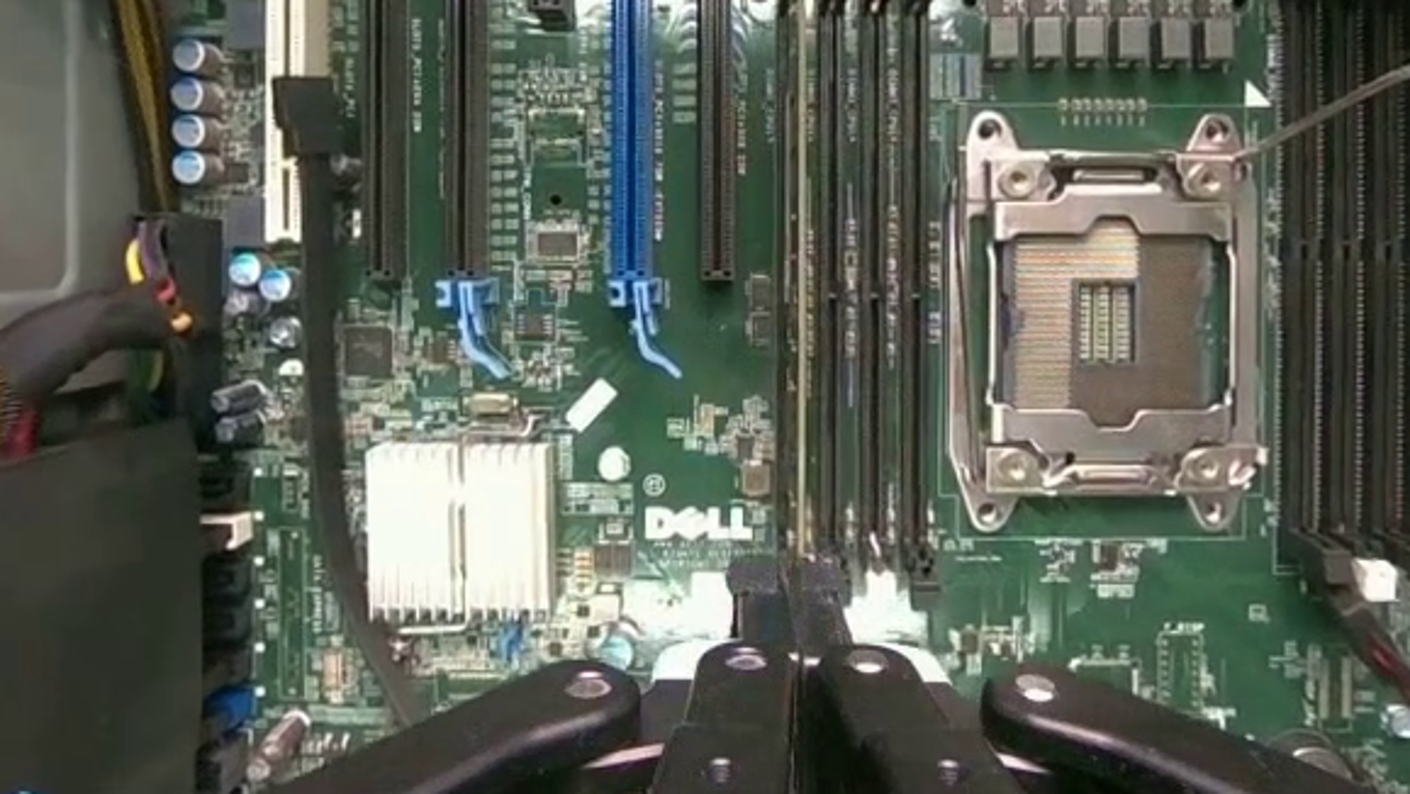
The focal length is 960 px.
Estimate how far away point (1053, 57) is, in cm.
23.4
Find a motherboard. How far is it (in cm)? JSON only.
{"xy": [639, 86], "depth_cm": 23.5}
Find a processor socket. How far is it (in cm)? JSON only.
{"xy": [1104, 269], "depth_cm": 23.7}
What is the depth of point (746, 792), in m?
0.081
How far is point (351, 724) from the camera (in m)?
0.242
